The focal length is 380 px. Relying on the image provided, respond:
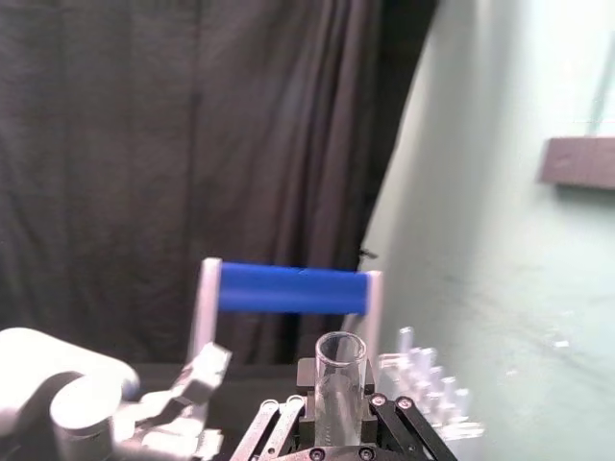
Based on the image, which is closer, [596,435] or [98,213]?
[596,435]

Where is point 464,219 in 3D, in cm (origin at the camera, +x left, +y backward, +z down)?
(-41.7, -102.6, -4.7)

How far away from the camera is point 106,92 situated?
1.086 m

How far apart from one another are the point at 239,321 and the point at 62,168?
69.6 cm

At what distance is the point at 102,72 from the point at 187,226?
0.499 metres

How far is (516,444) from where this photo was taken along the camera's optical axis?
2.632 feet

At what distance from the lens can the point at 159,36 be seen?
106.6 centimetres

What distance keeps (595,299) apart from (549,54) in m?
0.513

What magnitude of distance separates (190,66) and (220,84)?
3.78 inches

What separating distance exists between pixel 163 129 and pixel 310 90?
17.63 inches

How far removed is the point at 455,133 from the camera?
1096 millimetres

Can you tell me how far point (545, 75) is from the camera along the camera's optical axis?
2.612ft

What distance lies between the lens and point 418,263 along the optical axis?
123.6 centimetres

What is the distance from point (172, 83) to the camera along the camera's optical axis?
109.0cm

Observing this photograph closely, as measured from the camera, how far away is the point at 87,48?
3.480 feet

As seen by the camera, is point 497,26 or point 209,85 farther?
point 209,85

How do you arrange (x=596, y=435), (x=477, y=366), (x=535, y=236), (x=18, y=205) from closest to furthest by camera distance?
(x=596, y=435) < (x=535, y=236) < (x=477, y=366) < (x=18, y=205)

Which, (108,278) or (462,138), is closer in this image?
(462,138)

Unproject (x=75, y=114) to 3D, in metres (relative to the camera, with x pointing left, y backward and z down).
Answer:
(0.686, -1.091, -0.355)

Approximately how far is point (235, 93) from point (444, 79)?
63.8cm

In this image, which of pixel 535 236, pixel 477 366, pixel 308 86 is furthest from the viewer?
pixel 308 86

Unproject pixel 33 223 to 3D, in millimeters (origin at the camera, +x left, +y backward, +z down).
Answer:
(845, -1140, -40)

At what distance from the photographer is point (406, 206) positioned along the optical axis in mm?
1333
